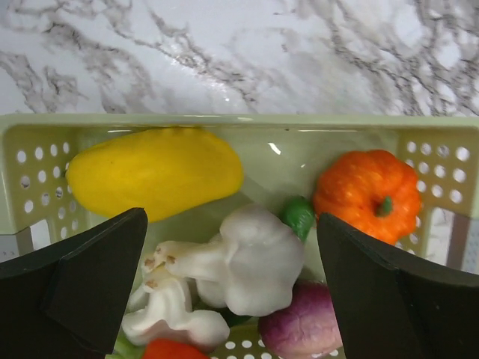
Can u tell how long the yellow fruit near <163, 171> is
0.109 meters

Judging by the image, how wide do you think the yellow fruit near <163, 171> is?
0.060 meters

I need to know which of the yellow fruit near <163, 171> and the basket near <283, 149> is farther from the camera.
The basket

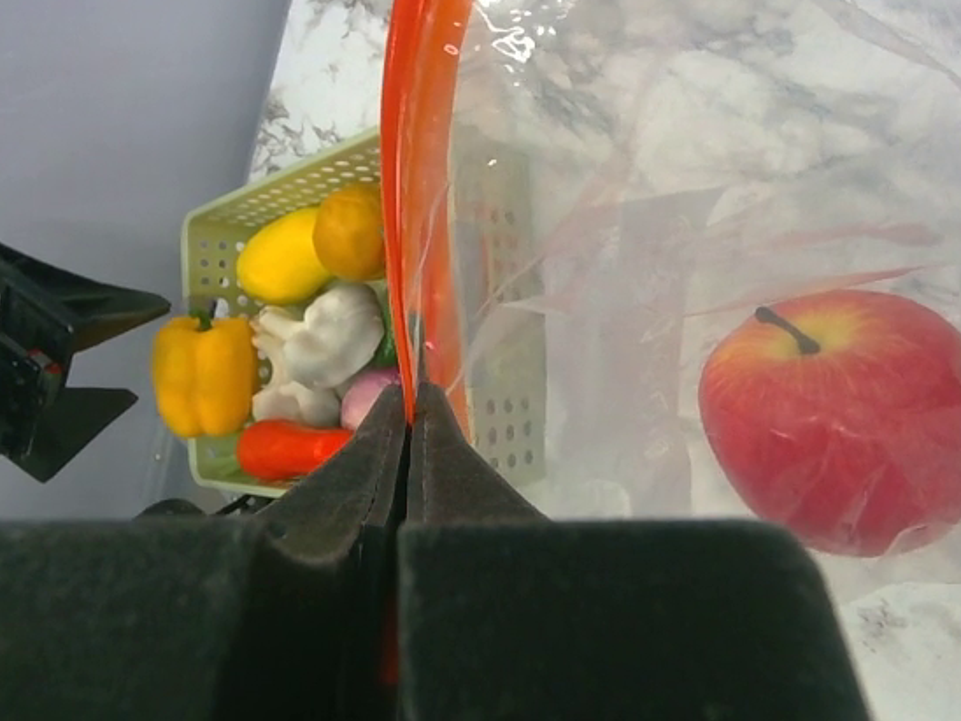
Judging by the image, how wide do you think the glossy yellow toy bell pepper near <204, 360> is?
0.071 meters

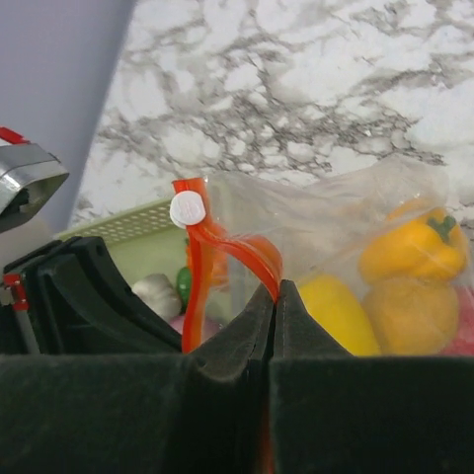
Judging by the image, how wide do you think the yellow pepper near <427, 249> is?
0.046 meters

